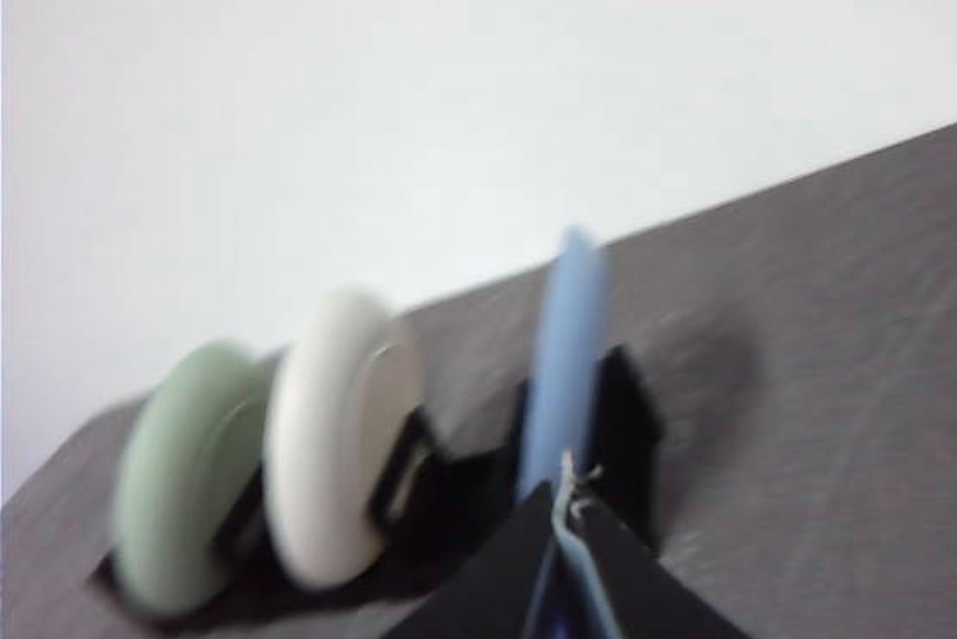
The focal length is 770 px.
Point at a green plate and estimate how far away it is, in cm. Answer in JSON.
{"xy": [181, 476], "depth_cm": 48.9}
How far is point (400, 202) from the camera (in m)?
0.849
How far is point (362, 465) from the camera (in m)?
0.474
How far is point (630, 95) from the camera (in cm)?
75.0
